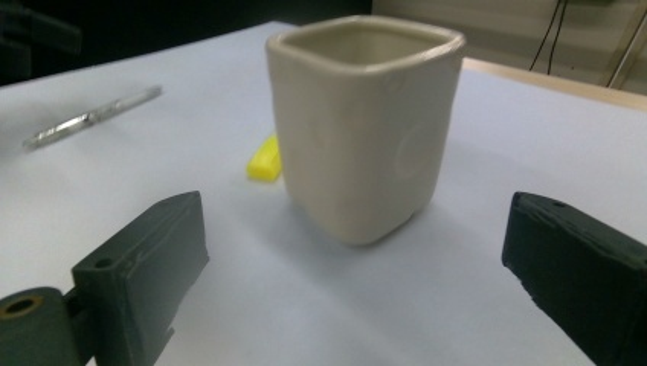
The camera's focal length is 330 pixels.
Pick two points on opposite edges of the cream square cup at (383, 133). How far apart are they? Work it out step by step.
Physical size ≈ 9.4 cm
Endpoints: (274, 115), (444, 143)
Apparent size = √((444 - 274)² + (143 - 115)²) = 172 px
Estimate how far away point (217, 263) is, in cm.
19.3
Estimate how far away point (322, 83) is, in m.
0.14
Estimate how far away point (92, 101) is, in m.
0.39
